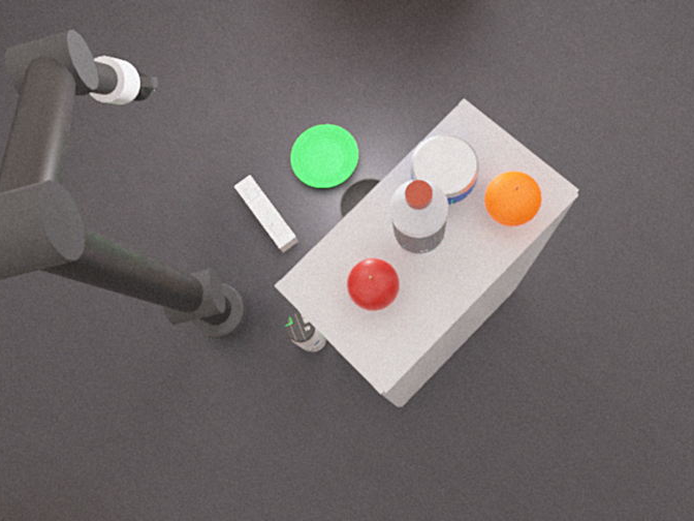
> Estimate the camera's range to the plate located at column 324, row 155. (Unit: meters)
1.47 m
> Find the distance between the can located at column 447, row 165 and the camera. (Unit: meters)
0.78 m
> What's the depth to point column 330, row 184? (Unit: meters)
1.43 m
> Is it point column 14, row 12 or point column 243, row 313 that's closer to the camera?
point column 243, row 313
> So how much further back is the box located at column 266, row 214 than the bottle located at column 419, row 217, then? (Unit: meters)
0.73 m
